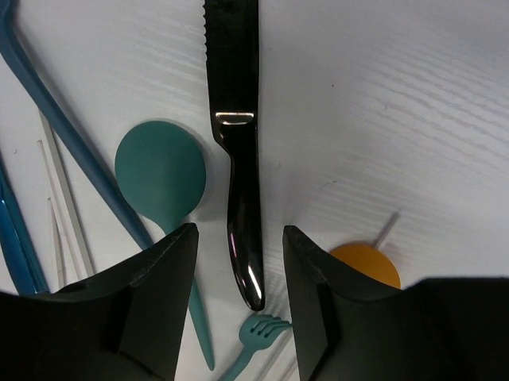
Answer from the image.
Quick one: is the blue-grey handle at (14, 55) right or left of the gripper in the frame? left
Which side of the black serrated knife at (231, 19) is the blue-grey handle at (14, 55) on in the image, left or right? left
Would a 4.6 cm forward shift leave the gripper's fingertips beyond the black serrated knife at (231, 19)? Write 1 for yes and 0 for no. 1
